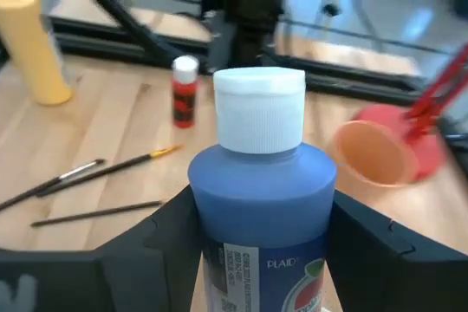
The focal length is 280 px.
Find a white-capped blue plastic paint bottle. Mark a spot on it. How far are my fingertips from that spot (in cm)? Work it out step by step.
Where the fingertips would meet: pixel (266, 205), depth ≈ 10.9 cm
White-capped blue plastic paint bottle: pixel (262, 199), depth ≈ 7.4 cm
Ahead = object depth − fingertip depth = 7.4 − 10.9 = -3.5 cm
Right of the fingertips ≈ -0.5 cm
Down from the fingertips ≈ -0.7 cm
Total distance = √(ahead² + right² + down²) = √((-3.5)² + (-0.5)² + (-0.7)²) = 3.6 cm
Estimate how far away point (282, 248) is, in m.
0.08
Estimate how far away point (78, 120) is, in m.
0.38
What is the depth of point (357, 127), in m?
0.27
